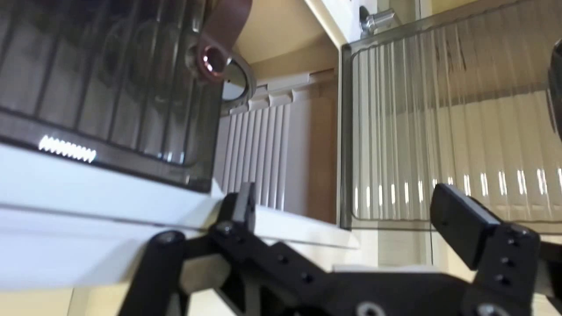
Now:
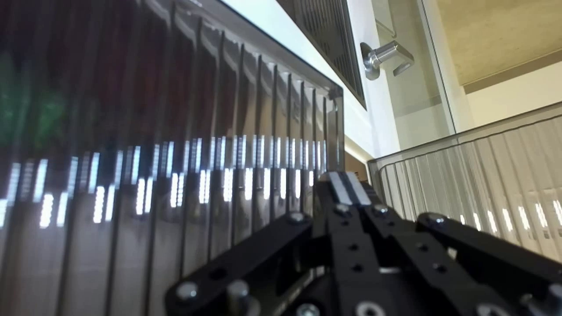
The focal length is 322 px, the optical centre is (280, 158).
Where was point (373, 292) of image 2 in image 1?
on the gripper
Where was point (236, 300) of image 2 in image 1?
on the gripper
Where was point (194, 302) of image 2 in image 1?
on the gripper
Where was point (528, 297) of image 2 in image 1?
on the gripper
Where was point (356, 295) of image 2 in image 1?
on the gripper
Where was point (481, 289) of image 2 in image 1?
on the gripper
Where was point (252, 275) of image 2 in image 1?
on the gripper
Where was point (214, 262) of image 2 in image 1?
on the gripper
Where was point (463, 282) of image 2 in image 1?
on the gripper
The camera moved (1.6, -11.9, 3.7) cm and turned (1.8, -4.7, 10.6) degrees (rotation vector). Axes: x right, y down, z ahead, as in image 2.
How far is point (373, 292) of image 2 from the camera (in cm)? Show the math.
In image 1: it moves with the camera, so can't triangulate
Depth by eye ≈ 7.7 cm
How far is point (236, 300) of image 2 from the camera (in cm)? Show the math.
In image 1: it moves with the camera, so can't triangulate
Depth by eye ≈ 8.5 cm
